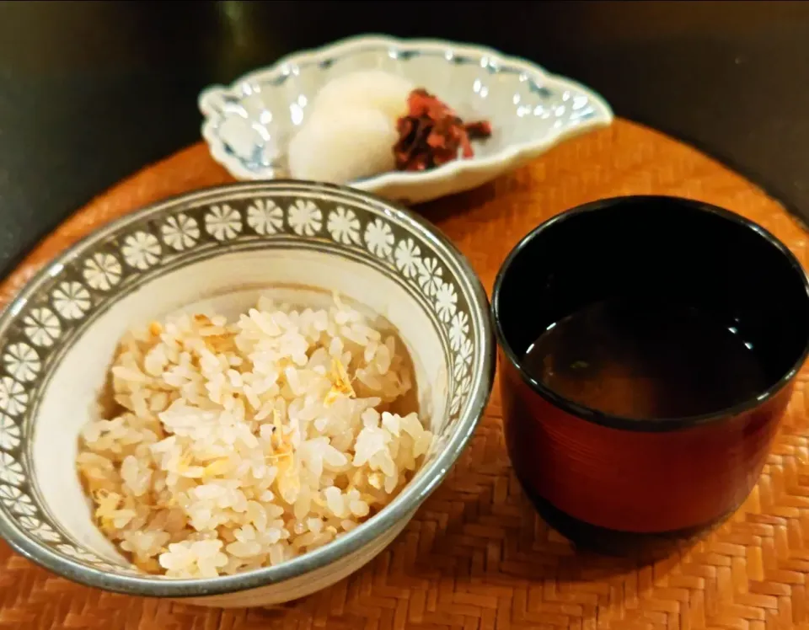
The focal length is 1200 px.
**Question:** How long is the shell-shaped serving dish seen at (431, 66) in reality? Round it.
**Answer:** 14 centimetres.

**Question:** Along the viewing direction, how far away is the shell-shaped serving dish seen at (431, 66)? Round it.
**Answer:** 45 centimetres.

